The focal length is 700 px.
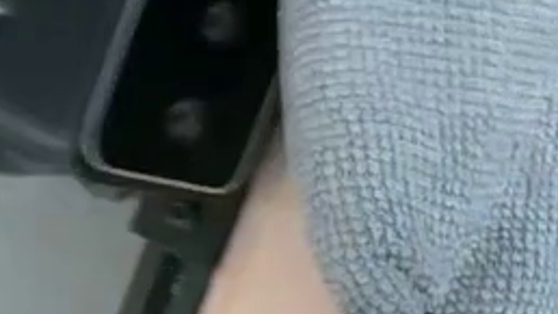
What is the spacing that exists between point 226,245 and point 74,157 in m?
0.052

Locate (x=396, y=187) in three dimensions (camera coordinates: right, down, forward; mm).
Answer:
(17, 4, 101)

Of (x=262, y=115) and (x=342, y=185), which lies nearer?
(x=342, y=185)

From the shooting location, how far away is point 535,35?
0.107 meters

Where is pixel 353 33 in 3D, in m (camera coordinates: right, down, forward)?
(0.011, -0.018, 0.104)

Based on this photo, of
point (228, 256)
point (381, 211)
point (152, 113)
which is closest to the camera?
point (381, 211)

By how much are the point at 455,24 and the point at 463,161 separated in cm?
2.0

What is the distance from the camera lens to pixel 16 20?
0.399ft

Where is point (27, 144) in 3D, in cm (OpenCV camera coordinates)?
(-4.1, -0.2, 12.1)

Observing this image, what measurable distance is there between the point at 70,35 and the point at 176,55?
0.017 m

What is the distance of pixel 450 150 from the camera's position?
0.104 metres

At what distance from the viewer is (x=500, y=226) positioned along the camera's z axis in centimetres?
10.4

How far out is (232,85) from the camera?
5.34 inches

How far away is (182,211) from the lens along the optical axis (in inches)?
6.28

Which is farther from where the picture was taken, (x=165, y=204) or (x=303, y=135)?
(x=165, y=204)

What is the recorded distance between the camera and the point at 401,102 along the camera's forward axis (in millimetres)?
103

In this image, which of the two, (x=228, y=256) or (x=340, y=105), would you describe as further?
(x=228, y=256)

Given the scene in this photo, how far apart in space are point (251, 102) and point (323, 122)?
0.040 meters

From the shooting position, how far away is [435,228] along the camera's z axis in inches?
3.99

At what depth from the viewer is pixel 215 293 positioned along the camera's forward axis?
0.520ft

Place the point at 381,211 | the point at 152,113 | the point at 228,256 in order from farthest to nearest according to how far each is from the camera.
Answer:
the point at 228,256 → the point at 152,113 → the point at 381,211

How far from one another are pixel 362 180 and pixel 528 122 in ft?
0.095

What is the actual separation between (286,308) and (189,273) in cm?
2.5
